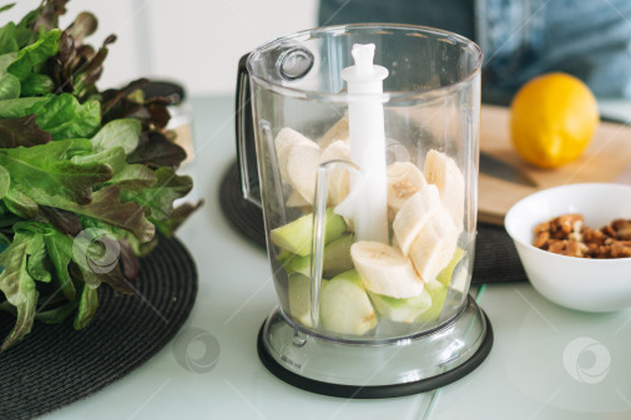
length of the blender: 9.0 inches.
the blender measured width: 5.5 inches.
range to the black round placemat near column 489, row 237: 42.1 inches.
